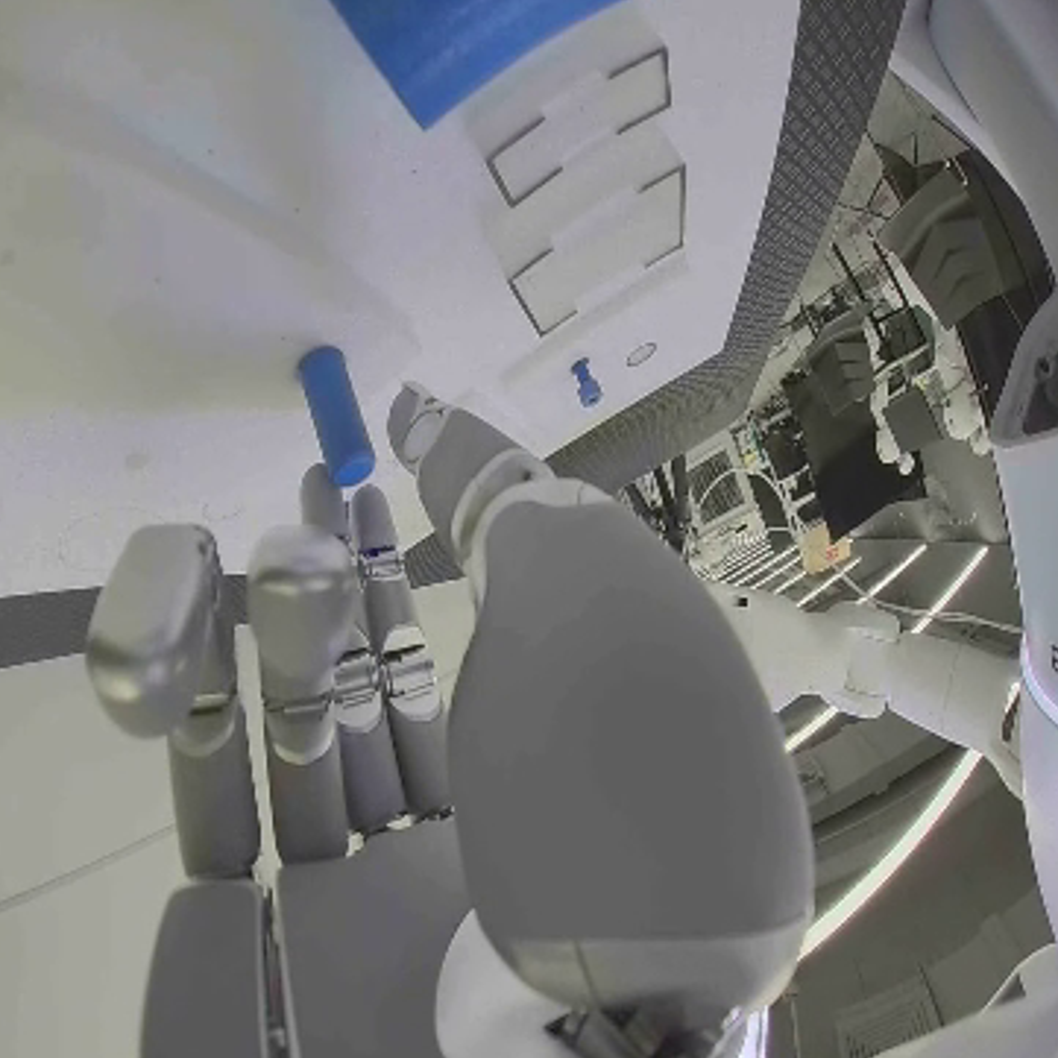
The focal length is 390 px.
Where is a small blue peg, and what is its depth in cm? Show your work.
Location: (335, 414)
Edges: (314, 347), (357, 484)
Size in pixels = √((357 - 314)² + (484 - 347)²) = 144 px
Actual size ≈ 4.7 cm
Distance from the camera = focal length × actual size / size in pixels = 390 × 4.7 / 144 = 12.7 cm
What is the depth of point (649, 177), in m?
0.092
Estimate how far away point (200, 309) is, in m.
0.091
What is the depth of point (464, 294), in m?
0.139
